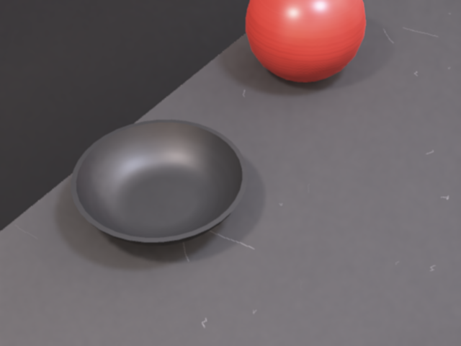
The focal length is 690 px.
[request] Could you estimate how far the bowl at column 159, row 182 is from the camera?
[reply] I'd estimate 42.7 centimeters.
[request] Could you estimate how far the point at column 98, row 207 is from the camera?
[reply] I'd estimate 40.3 centimeters.
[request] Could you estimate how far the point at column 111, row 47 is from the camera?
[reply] I'd estimate 65.1 centimeters.
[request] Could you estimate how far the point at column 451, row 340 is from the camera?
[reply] I'd estimate 34.9 centimeters.
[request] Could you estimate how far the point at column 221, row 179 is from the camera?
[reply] I'd estimate 42.0 centimeters.
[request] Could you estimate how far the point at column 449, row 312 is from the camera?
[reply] I'd estimate 36.1 centimeters.
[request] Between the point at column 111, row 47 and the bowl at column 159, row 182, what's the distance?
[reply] It comes to 26.5 centimeters.
